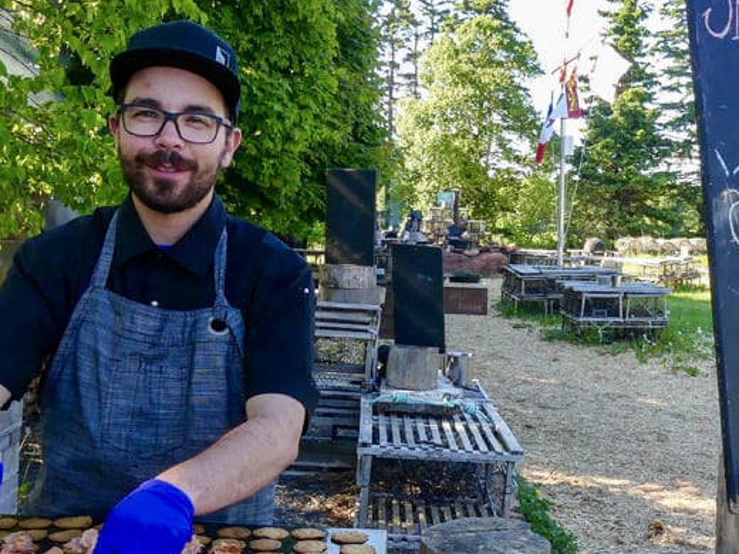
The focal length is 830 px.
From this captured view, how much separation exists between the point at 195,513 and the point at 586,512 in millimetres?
5676

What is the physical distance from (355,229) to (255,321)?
7.22 metres

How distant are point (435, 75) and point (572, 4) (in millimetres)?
13814

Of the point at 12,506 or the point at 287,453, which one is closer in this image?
the point at 287,453

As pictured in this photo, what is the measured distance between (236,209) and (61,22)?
5951 millimetres

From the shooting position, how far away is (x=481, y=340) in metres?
15.7

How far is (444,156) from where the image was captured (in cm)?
3292

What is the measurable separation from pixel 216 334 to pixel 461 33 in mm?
32239

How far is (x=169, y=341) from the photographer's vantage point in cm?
219

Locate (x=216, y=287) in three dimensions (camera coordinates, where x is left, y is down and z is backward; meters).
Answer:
(0.41, 0.03, -2.21)

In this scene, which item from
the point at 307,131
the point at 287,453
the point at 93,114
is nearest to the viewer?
the point at 287,453

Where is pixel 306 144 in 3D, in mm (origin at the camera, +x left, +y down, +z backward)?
(743, -1560, -9866)

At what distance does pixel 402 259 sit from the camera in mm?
8598

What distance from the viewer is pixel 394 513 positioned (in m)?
6.09

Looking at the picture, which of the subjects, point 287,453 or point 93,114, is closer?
point 287,453

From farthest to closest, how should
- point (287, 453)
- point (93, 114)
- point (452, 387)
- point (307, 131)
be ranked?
point (307, 131), point (452, 387), point (93, 114), point (287, 453)

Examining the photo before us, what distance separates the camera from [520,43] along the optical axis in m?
33.4

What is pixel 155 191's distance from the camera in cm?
211

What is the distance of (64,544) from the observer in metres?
1.98

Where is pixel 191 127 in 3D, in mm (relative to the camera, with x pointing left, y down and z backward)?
(439, -368, -2070)

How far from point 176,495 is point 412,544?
10.9ft

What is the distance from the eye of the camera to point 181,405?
2.19m

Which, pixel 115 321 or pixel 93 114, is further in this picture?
pixel 93 114
